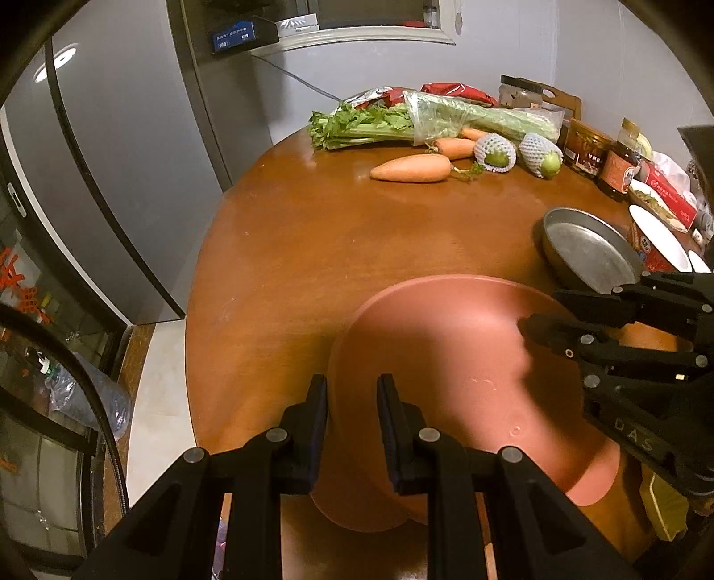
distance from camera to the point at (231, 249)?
It's roughly 232 mm from the lens.
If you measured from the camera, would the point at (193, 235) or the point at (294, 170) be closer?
The point at (294, 170), it seems.
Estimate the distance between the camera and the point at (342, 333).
Its depth is about 134 mm.
